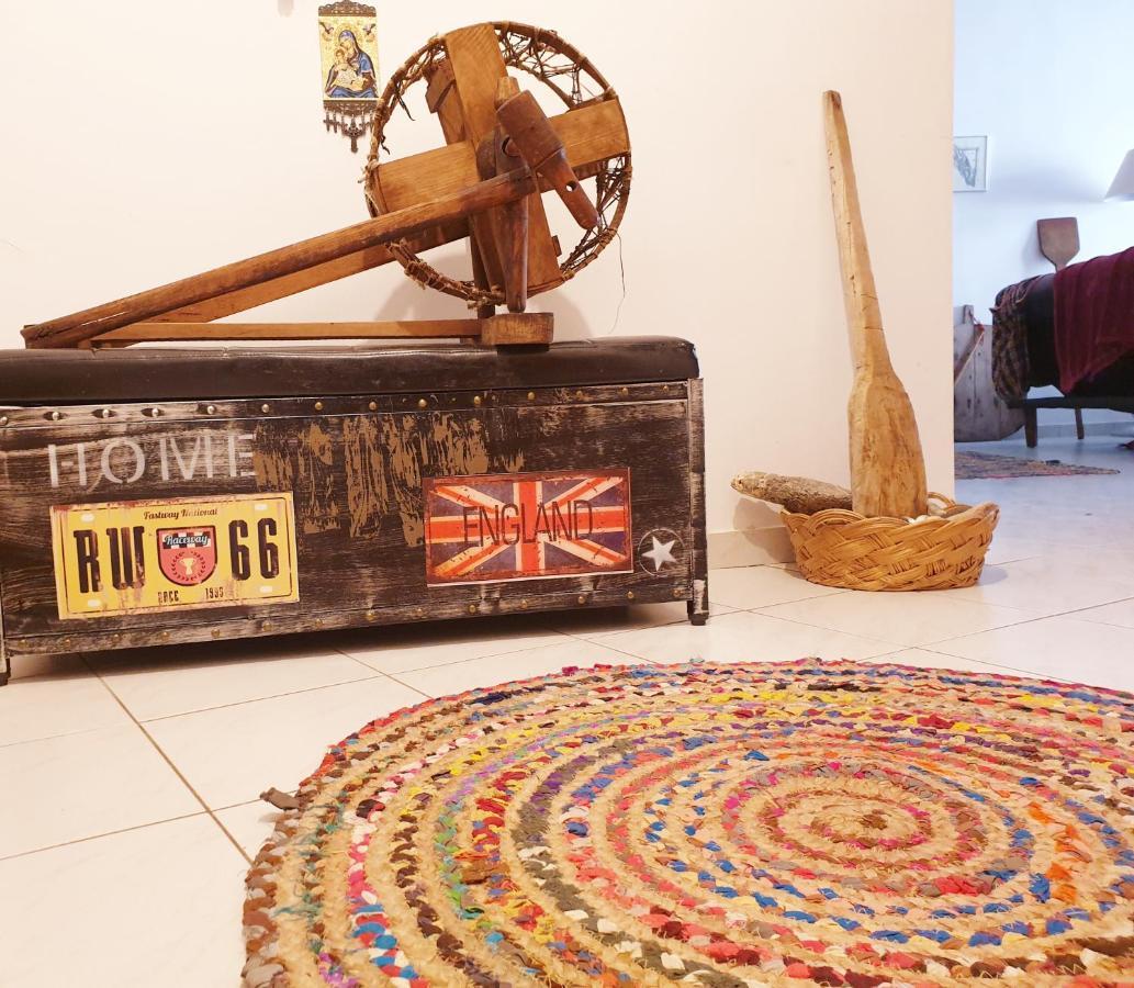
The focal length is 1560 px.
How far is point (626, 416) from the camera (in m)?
2.27
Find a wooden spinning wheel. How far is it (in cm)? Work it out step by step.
Location: (431, 208)
Edges: (27, 344), (621, 112)
Apparent span = √((621 - 27)² + (344 - 112)²) = 638 px
Real span ≈ 91.2 cm
Depth = focal length · real span / apparent span = 1560 · 91.2 / 638 = 223.0 cm
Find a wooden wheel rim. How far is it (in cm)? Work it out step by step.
Location: (573, 96)
Edges: (471, 306), (541, 30)
Apparent span = √((541 - 471)² + (306 - 30)²) = 285 px
Real span ≈ 42.0 cm
Depth = focal length · real span / apparent span = 1560 · 42.0 / 285 = 229.9 cm
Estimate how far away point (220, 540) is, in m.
2.15
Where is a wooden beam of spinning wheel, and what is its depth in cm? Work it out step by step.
Location: (279, 264)
Edges: (25, 340), (528, 181)
Apparent span = √((528 - 25)² + (340 - 181)²) = 528 px
Real span ≈ 71.5 cm
Depth = focal length · real span / apparent span = 1560 · 71.5 / 528 = 211.2 cm
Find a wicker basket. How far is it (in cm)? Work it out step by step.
Location: (895, 548)
Edges: (795, 550), (990, 541)
Apparent span = √((990 - 795)² + (550 - 541)²) = 195 px
Real span ≈ 31.3 cm
Depth = focal length · real span / apparent span = 1560 · 31.3 / 195 = 250.4 cm
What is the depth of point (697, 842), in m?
1.55
